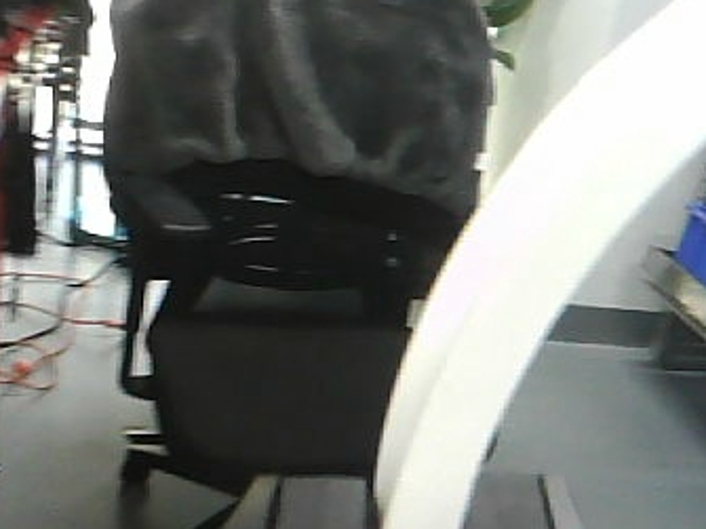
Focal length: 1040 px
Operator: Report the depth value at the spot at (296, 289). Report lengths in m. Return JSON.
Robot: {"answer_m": 1.804}
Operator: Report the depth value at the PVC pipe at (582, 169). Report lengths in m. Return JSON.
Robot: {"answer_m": 0.084}
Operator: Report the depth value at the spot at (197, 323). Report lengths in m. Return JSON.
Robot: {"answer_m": 1.712}
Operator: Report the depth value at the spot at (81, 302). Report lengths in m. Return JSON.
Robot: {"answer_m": 2.632}
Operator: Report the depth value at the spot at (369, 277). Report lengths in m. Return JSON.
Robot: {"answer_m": 1.820}
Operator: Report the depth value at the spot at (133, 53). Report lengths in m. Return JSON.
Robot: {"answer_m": 1.603}
